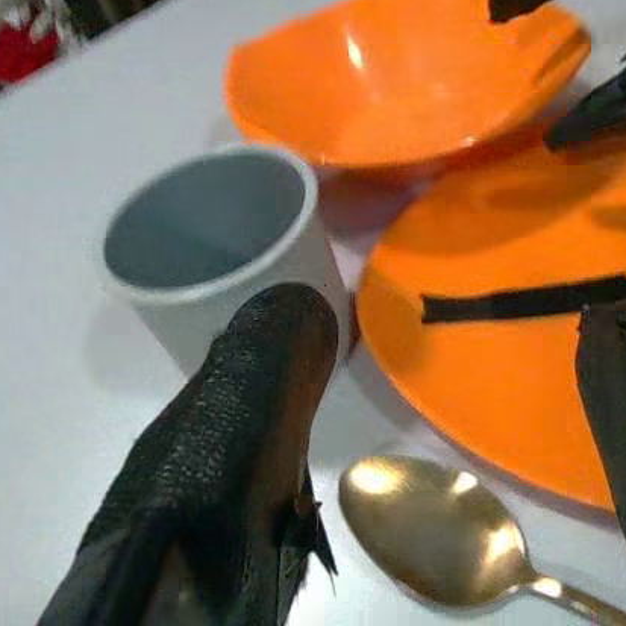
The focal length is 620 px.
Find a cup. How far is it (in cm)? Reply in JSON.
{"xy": [226, 228], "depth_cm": 26.8}
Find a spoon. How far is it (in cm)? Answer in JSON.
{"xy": [435, 531], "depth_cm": 20.4}
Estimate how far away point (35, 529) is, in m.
0.237
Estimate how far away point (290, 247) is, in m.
0.210
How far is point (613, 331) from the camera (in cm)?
9.2
